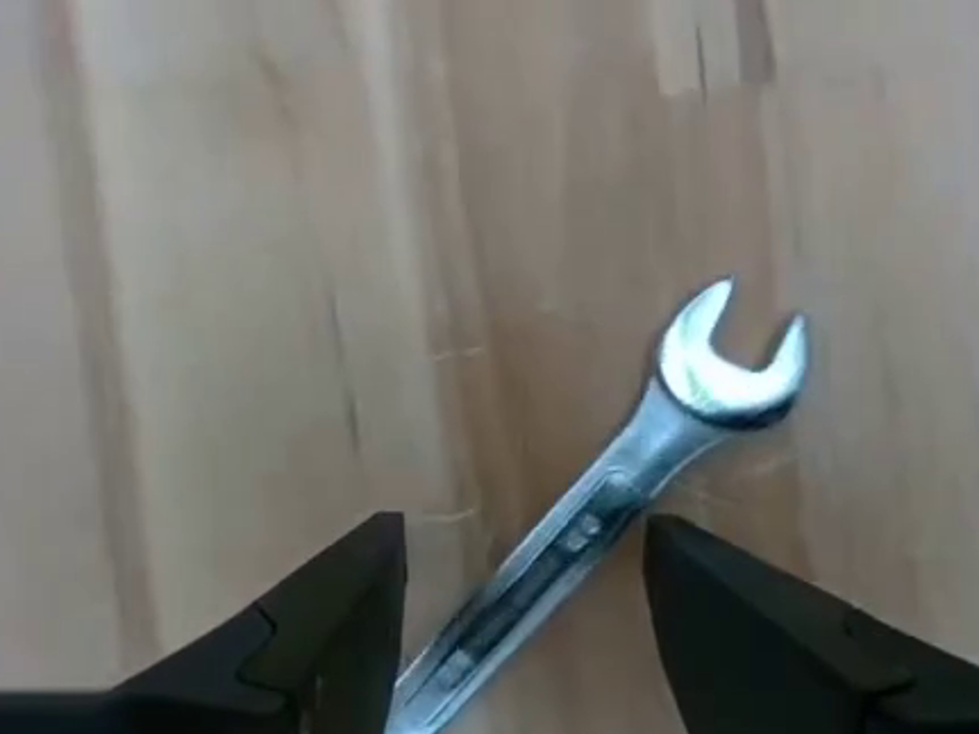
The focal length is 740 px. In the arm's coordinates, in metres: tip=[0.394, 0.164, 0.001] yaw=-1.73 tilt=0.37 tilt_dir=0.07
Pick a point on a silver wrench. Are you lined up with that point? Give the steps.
Silver wrench: at (630, 489)
Going straight down, the gripper lands at: (533, 534)
Gap right in the picture ≈ 0.015 m
Gap up in the picture ≈ 0.007 m
Picture right, in the arm's axes = (cos(yaw), sin(yaw)) = (cos(-1.73), sin(-1.73)) = (-0.159, -0.987)
Picture up, in the arm's axes = (-sin(yaw), cos(yaw)) = (0.987, -0.159)
Move = gap right × picture right + gap up × picture up = 0.015 × (-0.159, -0.987) + 0.007 × (0.987, -0.159) = (0.005, -0.016) m
Goal = tip + move = (0.394, 0.164) + (0.005, -0.016) = (0.399, 0.148) m
Distance to move = √(0.005² + (-0.016)²) = 0.017 m
Lined up (within 0.02 m)? 0.017 < 0.02, so yes
